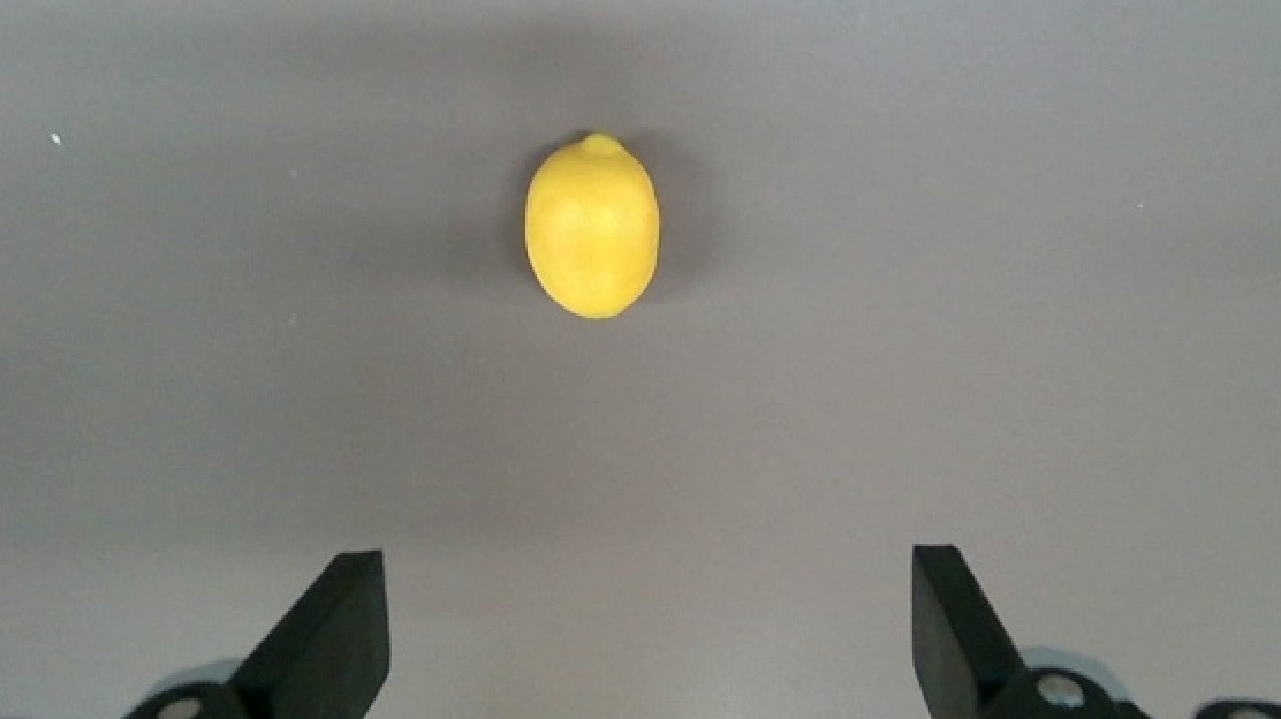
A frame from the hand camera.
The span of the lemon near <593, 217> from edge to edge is 6.4 cm.
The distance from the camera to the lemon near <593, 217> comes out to 41.8 cm.
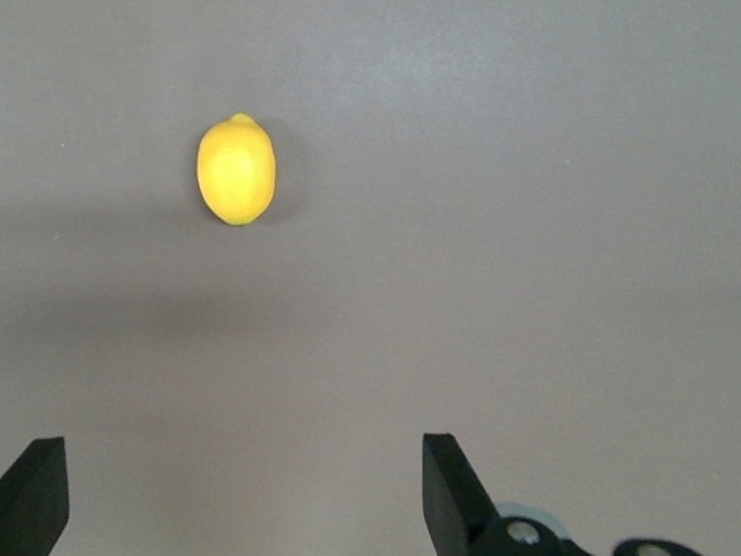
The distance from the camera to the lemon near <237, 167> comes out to 48.5 cm.
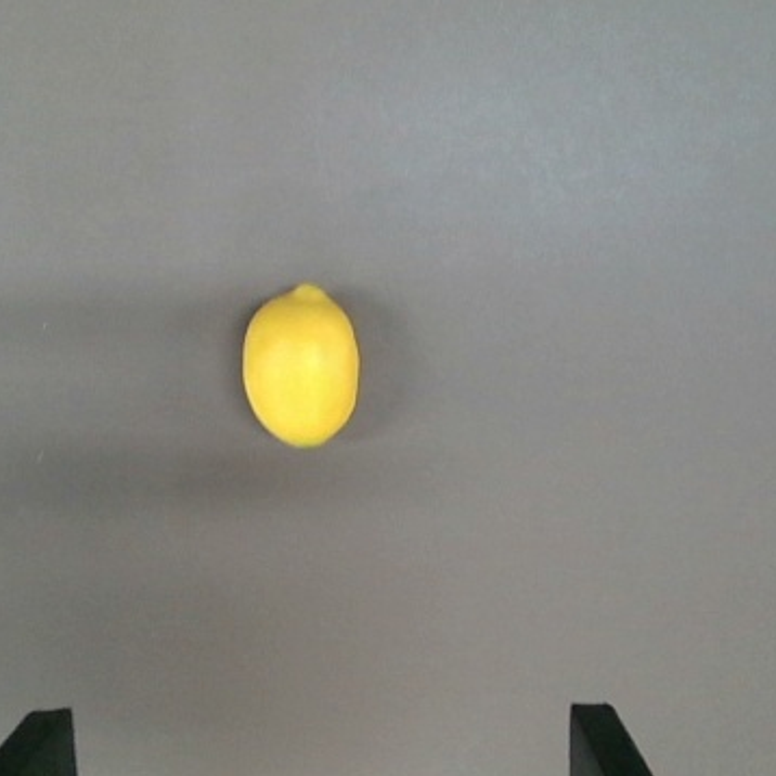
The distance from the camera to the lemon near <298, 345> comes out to 45.5 cm.
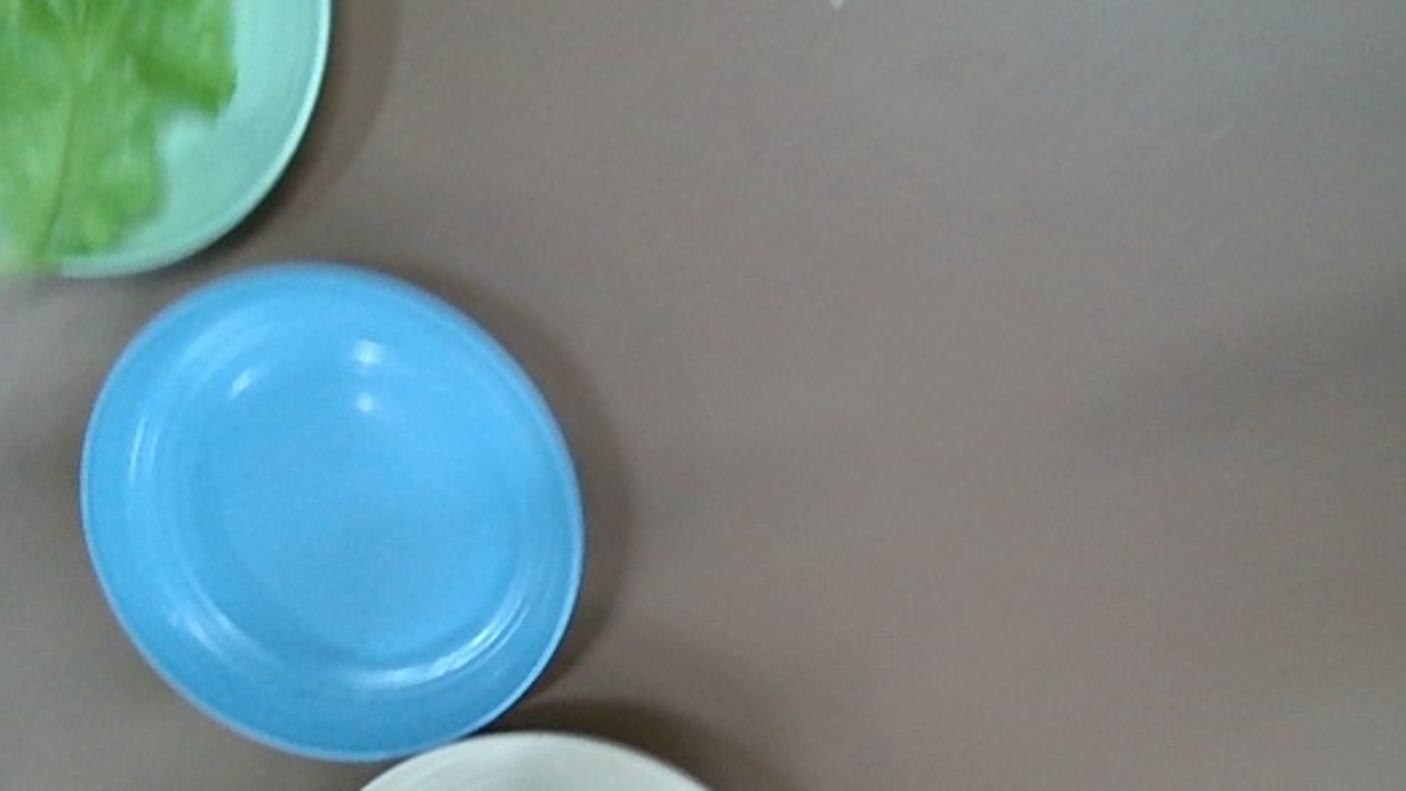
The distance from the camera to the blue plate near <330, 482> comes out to 41.0 cm.
